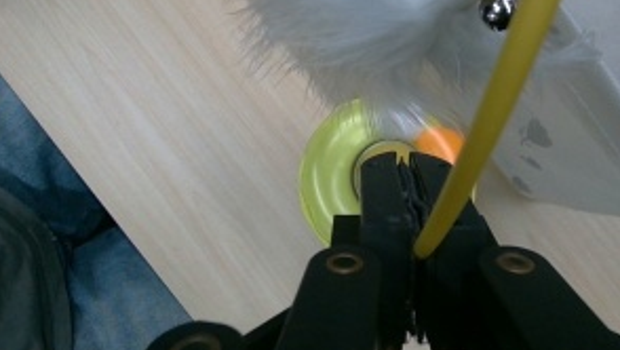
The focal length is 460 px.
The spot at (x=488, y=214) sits 360 mm from the camera.
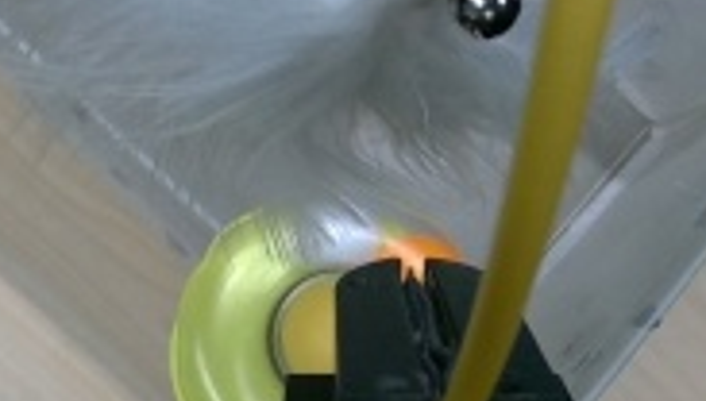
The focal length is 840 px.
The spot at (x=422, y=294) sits 119 mm from the camera.
